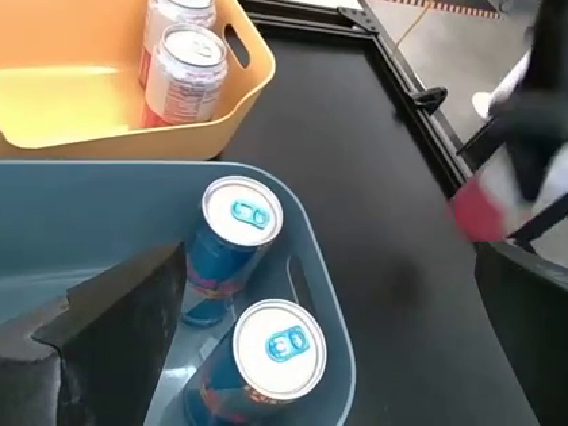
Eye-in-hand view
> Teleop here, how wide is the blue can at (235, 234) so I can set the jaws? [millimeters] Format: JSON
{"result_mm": 48}
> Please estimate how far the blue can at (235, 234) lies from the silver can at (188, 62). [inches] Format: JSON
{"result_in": 6.6}
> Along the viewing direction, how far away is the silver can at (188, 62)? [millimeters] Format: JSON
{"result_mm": 359}
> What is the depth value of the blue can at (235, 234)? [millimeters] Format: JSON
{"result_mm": 264}
